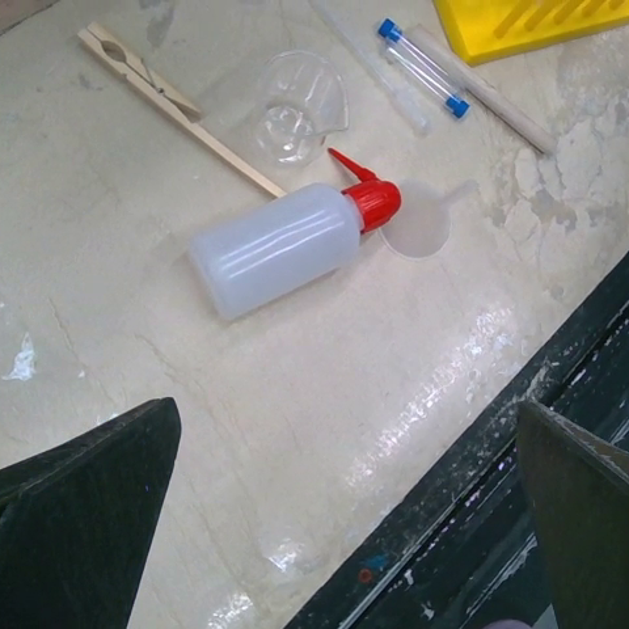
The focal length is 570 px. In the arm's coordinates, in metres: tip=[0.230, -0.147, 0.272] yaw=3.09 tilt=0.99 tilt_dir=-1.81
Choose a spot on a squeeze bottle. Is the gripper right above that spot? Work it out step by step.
Squeeze bottle: pixel (282, 245)
Going straight down, the gripper lands at: (256, 395)
Gap right in the image ~ 0.008 m
Gap up in the image ~ 0.095 m
Image right, in the arm's axes = (cos(yaw), sin(yaw)) = (cos(3.09), sin(3.09)) = (-0.999, 0.052)
Image up, in the arm's axes = (-sin(yaw), cos(yaw)) = (-0.052, -0.999)
Move = gap right * image right + gap up * image up = 0.008 * (-0.999, 0.052) + 0.095 * (-0.052, -0.999) = (-0.013, -0.094) m
Goal = tip + move = (0.230, -0.147) + (-0.013, -0.094) = (0.217, -0.241) m
Distance to move = sqrt((-0.013)**2 + (-0.094)**2) = 0.095 m
Lined up (within 0.02 m)? 0.095 >= 0.02, so no
